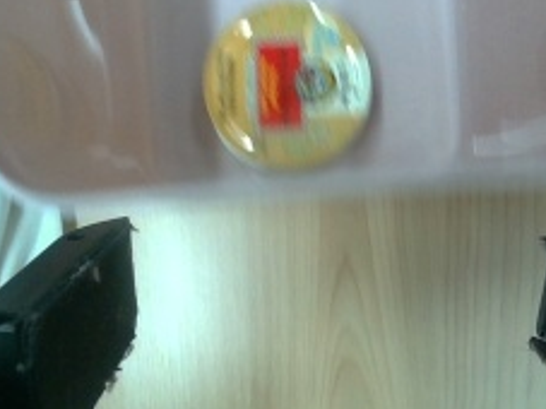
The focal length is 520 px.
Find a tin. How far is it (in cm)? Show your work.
Pixel: (287, 83)
Endpoints: (205, 85), (371, 85)
Size in the image = 371 − 205 = 166 px
True size ≈ 7.3 cm
Depth = focal length × true size ÷ size in the image = 520 × 7.3 ÷ 166 = 22.9 cm
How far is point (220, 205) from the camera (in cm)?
24.5
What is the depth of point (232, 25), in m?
0.230
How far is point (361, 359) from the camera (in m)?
0.245
